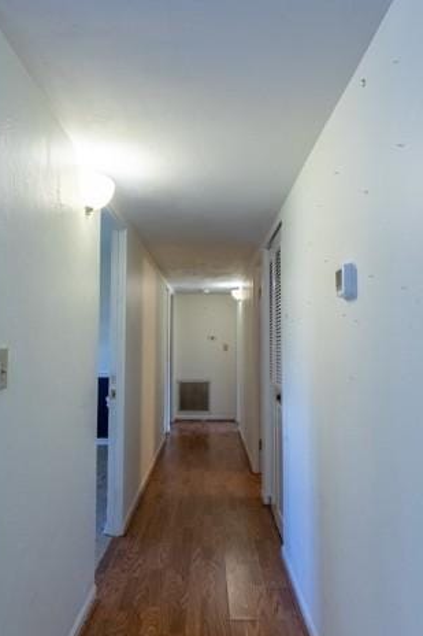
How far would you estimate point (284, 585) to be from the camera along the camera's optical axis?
2.34 metres

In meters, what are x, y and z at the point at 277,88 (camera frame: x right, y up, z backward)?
(0.22, 0.76, -1.47)

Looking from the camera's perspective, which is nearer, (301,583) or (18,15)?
(18,15)

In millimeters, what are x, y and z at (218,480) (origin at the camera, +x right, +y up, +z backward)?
(62, -1540, -4221)

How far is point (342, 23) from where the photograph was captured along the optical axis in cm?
118

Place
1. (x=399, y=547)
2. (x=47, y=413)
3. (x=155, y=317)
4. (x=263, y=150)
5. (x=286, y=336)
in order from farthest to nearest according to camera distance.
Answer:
(x=155, y=317) > (x=286, y=336) > (x=263, y=150) > (x=47, y=413) > (x=399, y=547)

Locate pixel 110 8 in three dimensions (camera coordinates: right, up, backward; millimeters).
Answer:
(-257, 782, -1119)

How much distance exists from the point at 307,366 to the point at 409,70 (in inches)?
51.7

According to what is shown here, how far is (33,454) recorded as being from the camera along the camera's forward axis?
1453mm

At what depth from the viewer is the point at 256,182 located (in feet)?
7.70

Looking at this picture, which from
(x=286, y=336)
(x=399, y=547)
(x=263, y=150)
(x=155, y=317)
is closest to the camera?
(x=399, y=547)

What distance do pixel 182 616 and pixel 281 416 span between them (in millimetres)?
1351

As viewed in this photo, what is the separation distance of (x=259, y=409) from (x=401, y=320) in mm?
3349

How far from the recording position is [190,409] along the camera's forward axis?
296 inches

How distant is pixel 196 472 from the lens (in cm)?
449

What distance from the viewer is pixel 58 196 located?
169 centimetres

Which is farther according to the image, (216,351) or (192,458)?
(216,351)

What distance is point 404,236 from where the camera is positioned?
3.43 feet

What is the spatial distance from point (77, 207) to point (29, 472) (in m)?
1.10

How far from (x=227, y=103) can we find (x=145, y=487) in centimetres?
335

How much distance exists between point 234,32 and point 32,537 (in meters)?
1.64

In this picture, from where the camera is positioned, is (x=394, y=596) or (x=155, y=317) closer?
(x=394, y=596)

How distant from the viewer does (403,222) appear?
1.05 m
